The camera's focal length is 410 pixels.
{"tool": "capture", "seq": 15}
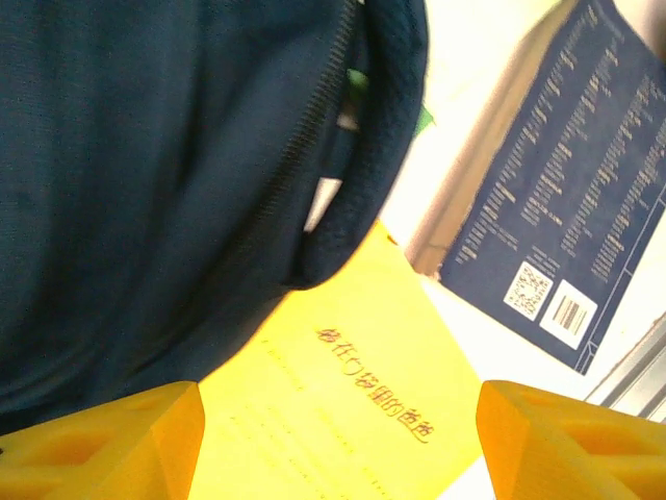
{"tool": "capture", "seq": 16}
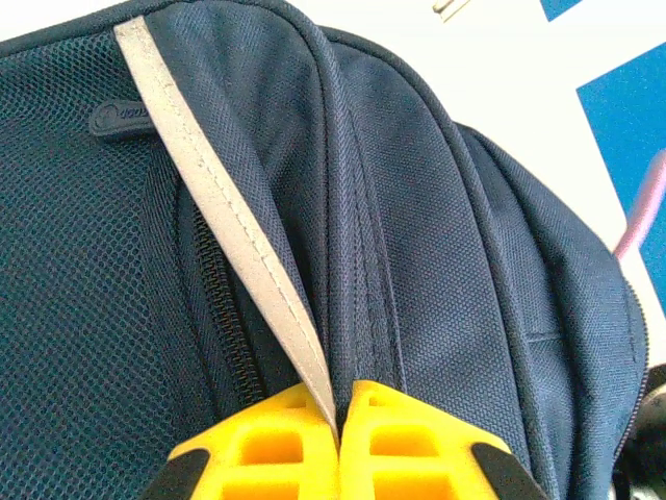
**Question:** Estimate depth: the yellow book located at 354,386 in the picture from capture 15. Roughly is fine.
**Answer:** Around 19 centimetres

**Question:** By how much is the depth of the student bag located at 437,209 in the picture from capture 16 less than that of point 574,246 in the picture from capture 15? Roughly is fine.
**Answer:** 12 centimetres

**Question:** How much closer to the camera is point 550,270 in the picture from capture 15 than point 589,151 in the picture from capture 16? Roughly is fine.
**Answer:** 41 centimetres

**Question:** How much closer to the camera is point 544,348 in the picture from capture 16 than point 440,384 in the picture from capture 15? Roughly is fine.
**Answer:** 9 centimetres

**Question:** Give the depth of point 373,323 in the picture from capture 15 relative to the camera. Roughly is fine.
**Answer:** Around 19 centimetres

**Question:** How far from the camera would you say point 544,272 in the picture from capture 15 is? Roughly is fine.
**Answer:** Around 22 centimetres

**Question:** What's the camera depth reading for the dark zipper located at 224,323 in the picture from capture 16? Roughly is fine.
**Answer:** Around 10 centimetres

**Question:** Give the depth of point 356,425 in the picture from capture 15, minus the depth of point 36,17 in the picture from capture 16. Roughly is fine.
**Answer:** -13 centimetres

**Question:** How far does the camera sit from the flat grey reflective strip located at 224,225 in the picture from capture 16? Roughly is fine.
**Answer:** Around 8 centimetres

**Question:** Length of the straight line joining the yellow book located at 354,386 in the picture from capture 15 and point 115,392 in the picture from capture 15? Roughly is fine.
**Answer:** Around 10 centimetres

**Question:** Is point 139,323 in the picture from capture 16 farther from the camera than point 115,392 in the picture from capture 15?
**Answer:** No

